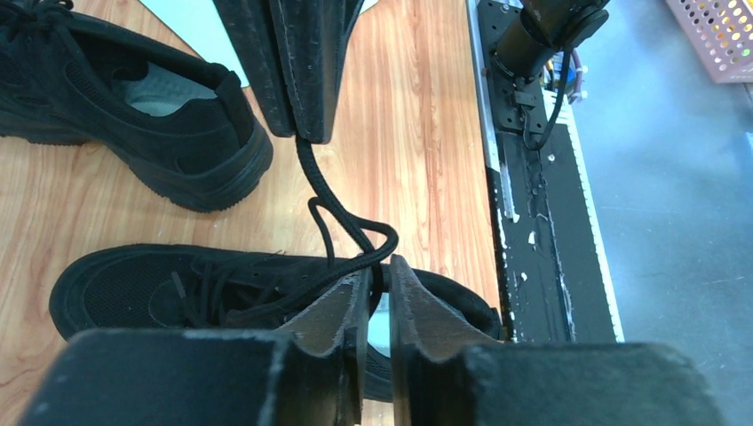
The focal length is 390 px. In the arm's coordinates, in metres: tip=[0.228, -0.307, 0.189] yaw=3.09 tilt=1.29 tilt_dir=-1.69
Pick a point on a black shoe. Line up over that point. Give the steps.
Black shoe: pixel (98, 84)
Where the gripper would land: (325, 320)
Error right in the image ≈ -0.156 m
Error up in the image ≈ 0.117 m
Image right, in the arm's axes = (cos(yaw), sin(yaw)) = (cos(3.09), sin(3.09)) = (-0.999, 0.052)
Image up, in the arm's axes = (-sin(yaw), cos(yaw)) = (-0.052, -0.999)
Move = error right · image right + error up · image up = -0.156 · (-0.999, 0.052) + 0.117 · (-0.052, -0.999) = (0.150, -0.125) m
Goal = tip + move = (0.228, -0.307) + (0.150, -0.125) = (0.378, -0.432) m
Length of the move = √(0.150² + (-0.125)²) = 0.195 m
Lined up to begin with (within 0.02 m)? 0.195 ≥ 0.02, so no
